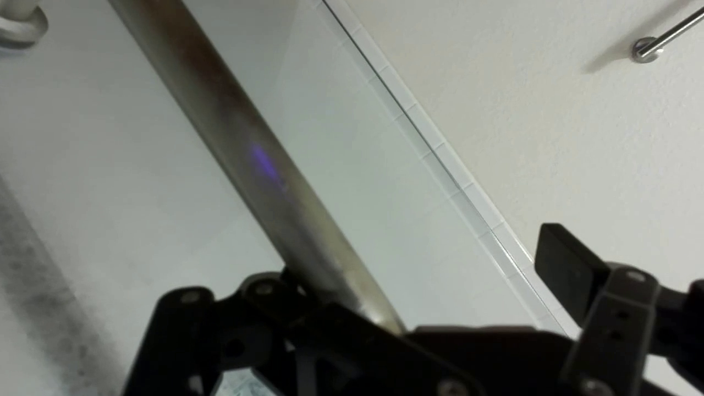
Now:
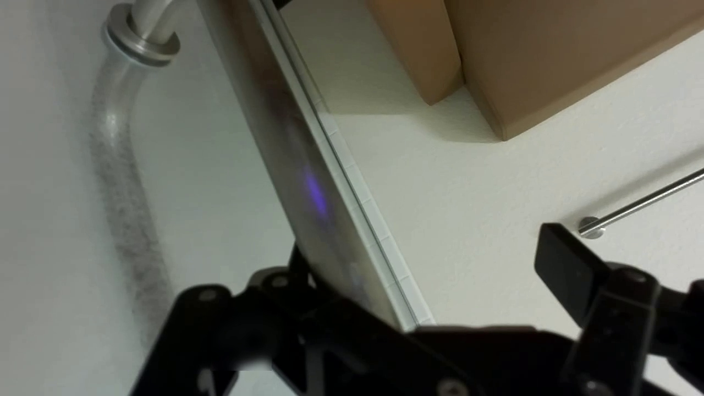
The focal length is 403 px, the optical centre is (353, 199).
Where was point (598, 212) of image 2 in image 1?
[655, 30]
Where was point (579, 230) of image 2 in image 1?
[635, 55]
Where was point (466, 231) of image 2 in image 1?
[504, 82]
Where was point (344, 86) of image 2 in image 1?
out of view
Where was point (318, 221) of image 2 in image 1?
moved
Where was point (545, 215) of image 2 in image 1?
[593, 46]
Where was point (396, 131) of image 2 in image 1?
out of view
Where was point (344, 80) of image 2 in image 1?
out of view
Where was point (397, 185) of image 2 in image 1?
[418, 43]
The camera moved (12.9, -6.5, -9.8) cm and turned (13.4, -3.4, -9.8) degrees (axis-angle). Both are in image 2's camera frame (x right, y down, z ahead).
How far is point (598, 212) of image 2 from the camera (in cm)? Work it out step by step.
In image 1: (655, 30)
Lens distortion: small
Corrected for the turn = (655, 30) rotated by (-13.4, 3.4, 9.8) degrees = (693, 181)
Parallax in x = 693 − 598 = 95 px
Pixels from centre = 693 − 353 = 340 px
Depth = (focal length × move right − pixels from centre × move ahead) ÷ parallax = (403 × 12.9 − 340 × (-9.8)) ÷ 95 = (5198.7 − (-3332)) ÷ 95 = 8530.7 ÷ 95 = 89.8 cm
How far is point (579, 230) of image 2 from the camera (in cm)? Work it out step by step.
In image 1: (635, 55)
Lens distortion: small
Corrected for the turn = (635, 55) rotated by (-13.4, 3.4, 9.8) degrees = (672, 202)
Parallax in x = 672 − 579 = 93 px
Pixels from centre = 672 − 353 = 319 px
Depth = (focal length × move right − pixels from centre × move ahead) ÷ parallax = (403 × 12.9 − 319 × (-9.8)) ÷ 93 = (5198.7 − (-3126.2)) ÷ 93 = 8324.9 ÷ 93 = 89.5 cm
